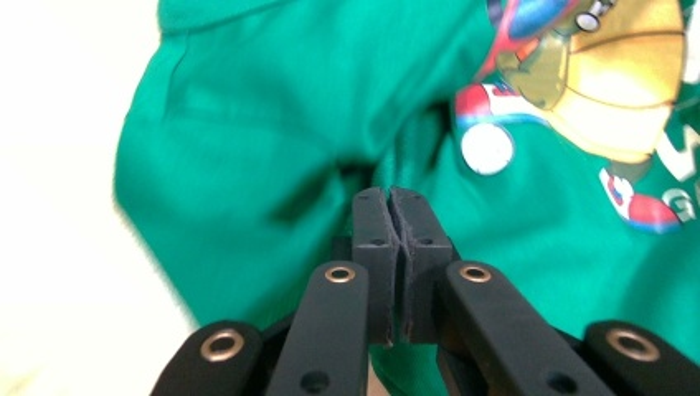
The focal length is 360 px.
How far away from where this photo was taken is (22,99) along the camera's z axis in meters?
0.151

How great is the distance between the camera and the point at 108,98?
0.153 metres

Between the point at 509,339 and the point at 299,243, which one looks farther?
the point at 299,243

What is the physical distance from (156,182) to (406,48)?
11.6cm

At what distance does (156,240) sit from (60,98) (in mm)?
92

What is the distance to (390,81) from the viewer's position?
0.153m

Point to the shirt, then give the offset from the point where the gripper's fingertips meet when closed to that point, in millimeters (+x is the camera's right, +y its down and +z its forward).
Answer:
(248, 124), offset (-51, -38, 34)

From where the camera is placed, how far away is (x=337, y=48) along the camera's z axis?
0.158 m

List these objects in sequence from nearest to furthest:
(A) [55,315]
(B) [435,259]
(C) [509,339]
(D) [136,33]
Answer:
(C) [509,339] → (B) [435,259] → (A) [55,315] → (D) [136,33]

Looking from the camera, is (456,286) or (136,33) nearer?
(456,286)

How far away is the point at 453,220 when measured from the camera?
13.4cm

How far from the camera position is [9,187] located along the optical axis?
135mm

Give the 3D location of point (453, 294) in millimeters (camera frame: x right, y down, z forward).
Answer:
(19, 18, 67)

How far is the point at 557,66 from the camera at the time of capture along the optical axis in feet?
0.564

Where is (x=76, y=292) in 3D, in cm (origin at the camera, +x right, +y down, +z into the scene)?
(-9.3, 3.2, 12.1)

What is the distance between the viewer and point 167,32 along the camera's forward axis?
16.8 centimetres

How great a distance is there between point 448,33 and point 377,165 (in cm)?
7.3

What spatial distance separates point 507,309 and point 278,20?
15.8 centimetres
